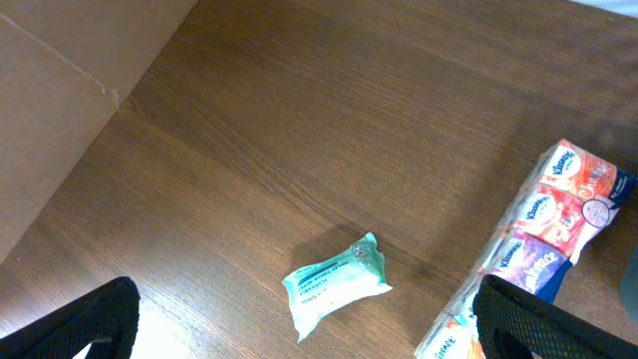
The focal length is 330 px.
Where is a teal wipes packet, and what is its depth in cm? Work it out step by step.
Pixel: (326, 284)
Edge pixels: (290, 309), (384, 260)
Size in the image = sqrt((384 - 290)^2 + (309 - 260)^2) = 106 px
Physical size ≈ 11.4 cm
Distance = focal length * physical size / size in the image = 330 * 11.4 / 106 = 35.5 cm
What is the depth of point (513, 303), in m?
0.076
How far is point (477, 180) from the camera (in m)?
0.385
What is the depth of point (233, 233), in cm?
42.2
